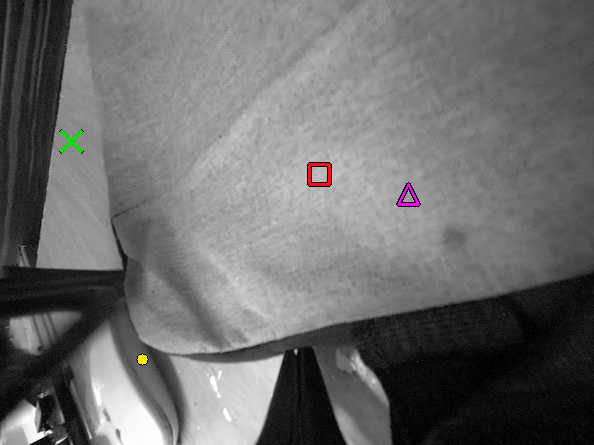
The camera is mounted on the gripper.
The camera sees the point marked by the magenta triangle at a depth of 6.4cm.
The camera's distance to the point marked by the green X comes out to 26.1cm.
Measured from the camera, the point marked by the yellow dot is 15.4cm away.
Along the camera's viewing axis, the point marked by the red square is 7.2cm out.
